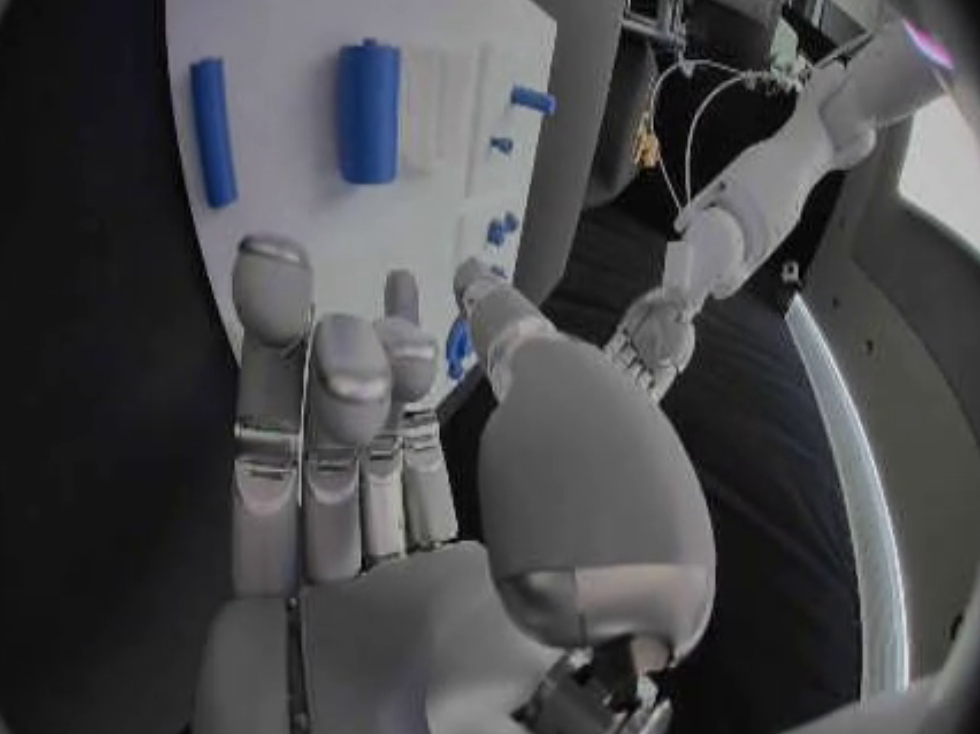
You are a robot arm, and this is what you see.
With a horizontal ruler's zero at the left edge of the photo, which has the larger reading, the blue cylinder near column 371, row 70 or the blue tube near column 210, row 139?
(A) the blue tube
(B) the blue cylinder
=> (B)
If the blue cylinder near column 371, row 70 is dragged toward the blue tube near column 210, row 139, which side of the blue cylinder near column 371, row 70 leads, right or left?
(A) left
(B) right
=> (A)
